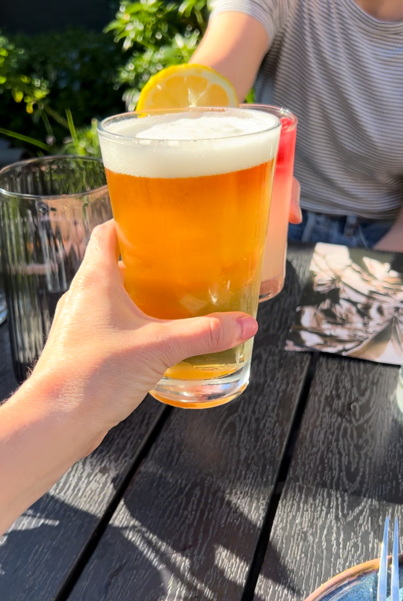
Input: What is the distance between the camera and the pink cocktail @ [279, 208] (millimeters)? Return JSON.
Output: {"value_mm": 534}
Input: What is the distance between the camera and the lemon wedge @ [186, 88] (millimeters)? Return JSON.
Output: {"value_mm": 522}
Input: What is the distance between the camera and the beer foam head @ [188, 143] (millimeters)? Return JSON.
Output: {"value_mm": 380}
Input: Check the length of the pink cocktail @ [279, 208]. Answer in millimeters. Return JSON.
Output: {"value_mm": 123}
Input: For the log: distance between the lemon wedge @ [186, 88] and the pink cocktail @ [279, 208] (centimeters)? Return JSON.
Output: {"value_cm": 9.7}
